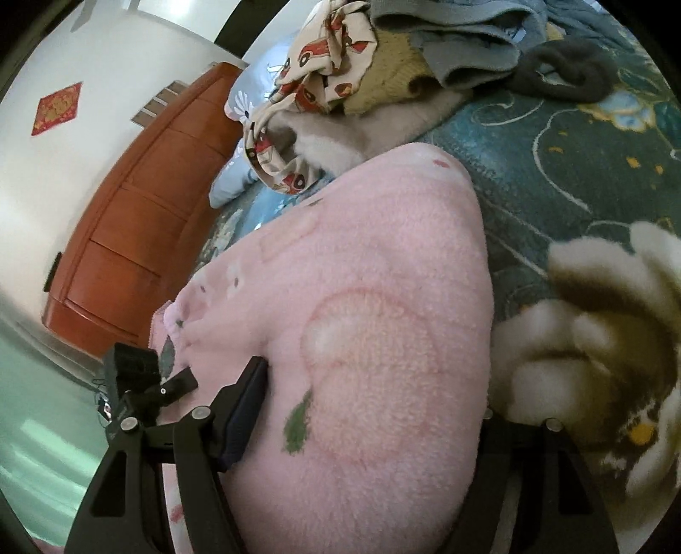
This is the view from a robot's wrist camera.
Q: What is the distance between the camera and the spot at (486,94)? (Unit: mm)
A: 156
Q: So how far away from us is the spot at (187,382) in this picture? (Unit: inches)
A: 7.0
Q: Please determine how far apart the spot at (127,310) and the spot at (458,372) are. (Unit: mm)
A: 1115
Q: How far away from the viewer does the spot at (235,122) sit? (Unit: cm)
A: 108.9
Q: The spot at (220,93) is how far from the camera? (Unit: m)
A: 1.031
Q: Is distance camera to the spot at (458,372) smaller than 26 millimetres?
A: no
